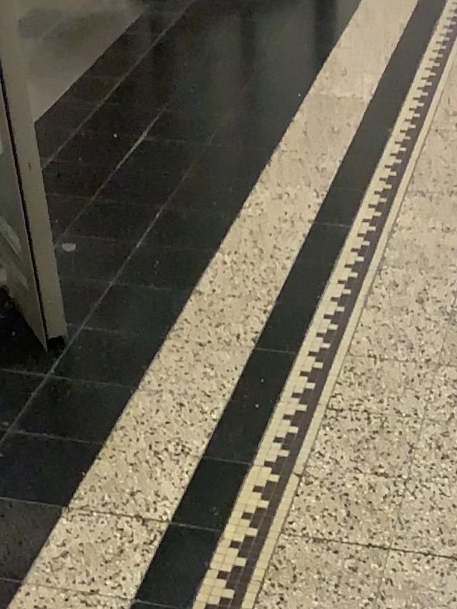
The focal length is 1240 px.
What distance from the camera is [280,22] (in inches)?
177

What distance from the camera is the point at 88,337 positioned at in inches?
109

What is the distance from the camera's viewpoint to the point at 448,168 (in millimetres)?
3422

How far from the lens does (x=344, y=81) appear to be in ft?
13.1

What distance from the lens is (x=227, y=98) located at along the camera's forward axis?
3.91 metres

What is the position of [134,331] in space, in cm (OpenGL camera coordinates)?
(-21, -6, -279)

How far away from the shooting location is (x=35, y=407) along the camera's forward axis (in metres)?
2.56

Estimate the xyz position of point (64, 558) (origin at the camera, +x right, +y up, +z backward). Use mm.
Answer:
(-290, -448, -2166)

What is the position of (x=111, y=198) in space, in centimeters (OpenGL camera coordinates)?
(-31, 28, -334)

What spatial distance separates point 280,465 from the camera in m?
2.37

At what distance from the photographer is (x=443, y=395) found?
2533 millimetres

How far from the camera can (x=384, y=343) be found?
271cm
